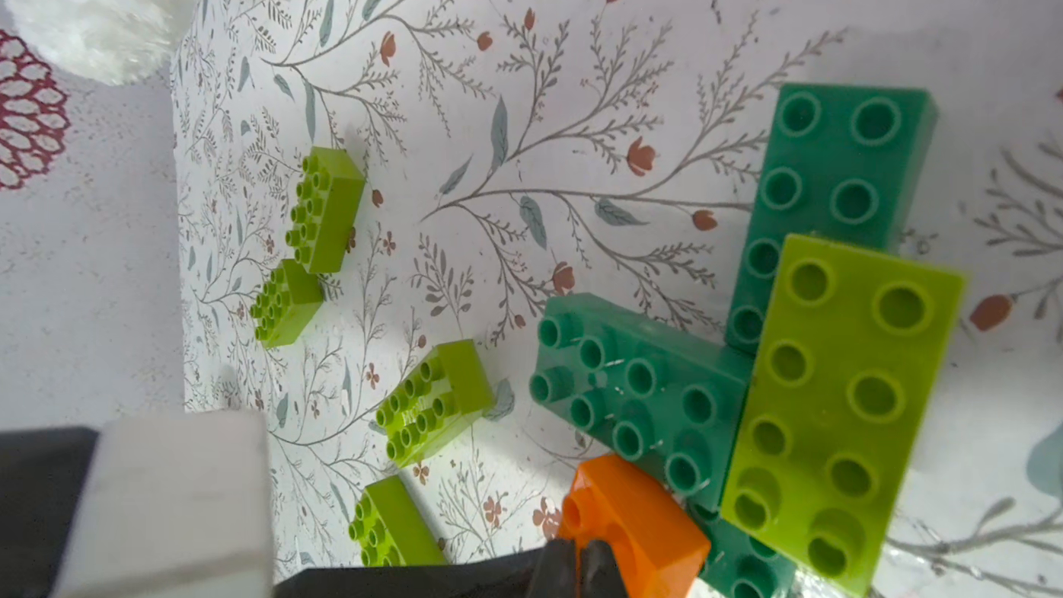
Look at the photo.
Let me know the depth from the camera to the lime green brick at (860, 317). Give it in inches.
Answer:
3.8 in
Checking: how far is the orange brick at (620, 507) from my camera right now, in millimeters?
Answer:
130 mm
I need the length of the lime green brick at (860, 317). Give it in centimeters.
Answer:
6.0 cm
